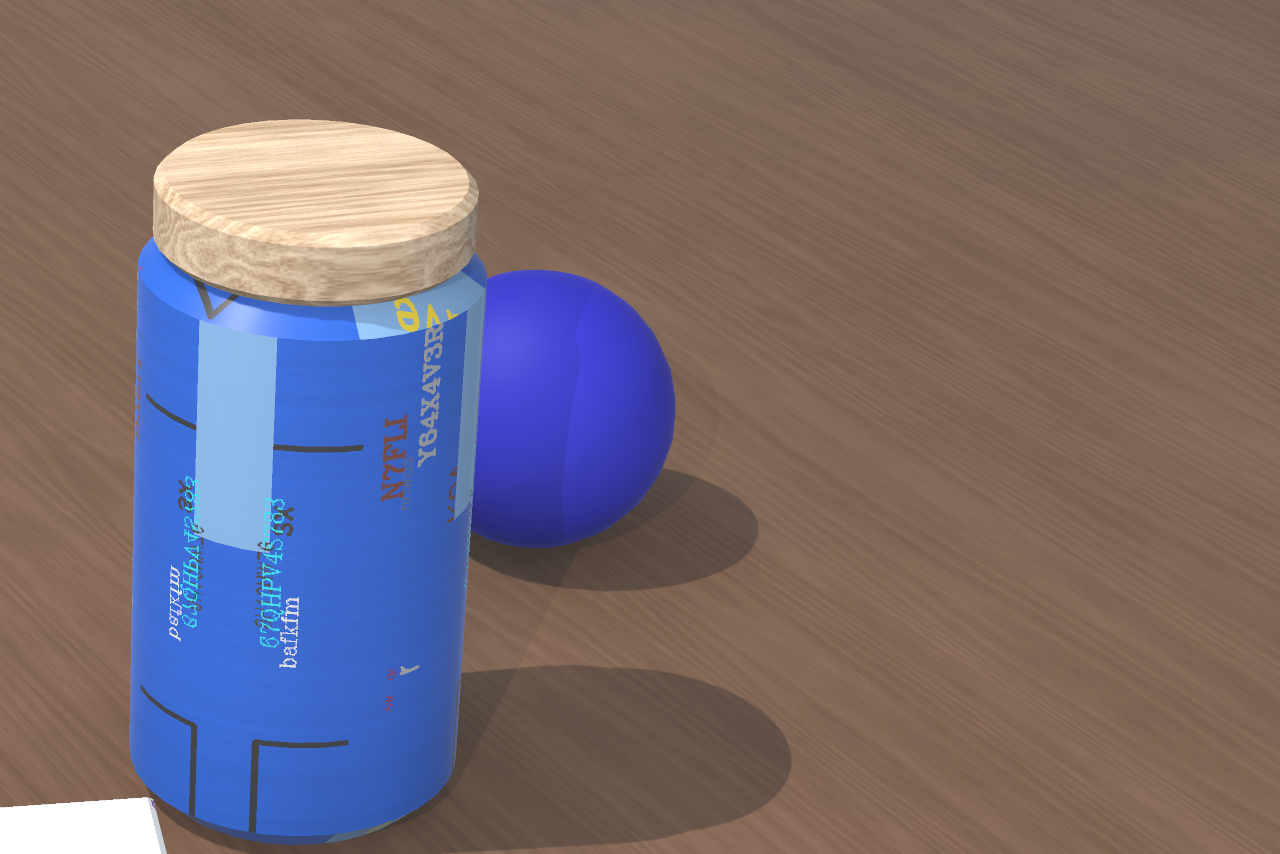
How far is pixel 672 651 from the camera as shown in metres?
0.789

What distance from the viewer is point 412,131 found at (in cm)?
107.3

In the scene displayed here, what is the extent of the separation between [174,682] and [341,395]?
0.253ft

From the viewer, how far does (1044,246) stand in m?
1.029

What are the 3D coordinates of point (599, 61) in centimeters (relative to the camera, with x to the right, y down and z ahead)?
(-1.4, -12.2, 114.5)

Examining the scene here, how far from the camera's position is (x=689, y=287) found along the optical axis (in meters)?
0.980

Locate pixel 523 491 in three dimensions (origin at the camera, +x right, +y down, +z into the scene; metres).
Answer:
(-0.027, 0.015, 0.795)

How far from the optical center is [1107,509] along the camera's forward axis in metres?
0.873

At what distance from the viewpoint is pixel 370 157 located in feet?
2.231

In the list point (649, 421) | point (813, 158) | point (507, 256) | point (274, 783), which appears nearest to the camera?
point (274, 783)

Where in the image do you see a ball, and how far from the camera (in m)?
(565, 410), 0.790 m

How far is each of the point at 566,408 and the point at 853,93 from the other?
37.4 cm

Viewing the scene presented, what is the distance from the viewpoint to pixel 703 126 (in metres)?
1.098

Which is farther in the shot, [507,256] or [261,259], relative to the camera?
[507,256]

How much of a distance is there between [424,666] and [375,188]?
99 millimetres

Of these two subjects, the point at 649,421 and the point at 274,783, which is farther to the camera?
the point at 649,421

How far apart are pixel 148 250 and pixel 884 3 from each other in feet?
1.939

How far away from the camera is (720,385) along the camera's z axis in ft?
3.024
